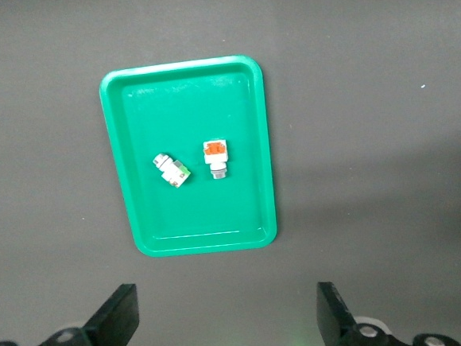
Estimate the green tray at pixel [164, 108]'s real width, not how big it looks in the image. (Unit: inches) No need to be exact. Say it as you would aloud.
Answer: Ten inches.
What's the z-distance of the green tray at pixel [164, 108] from the camera in inches? No need to be exact. Say it as you would aloud.
Answer: Twenty-one inches.
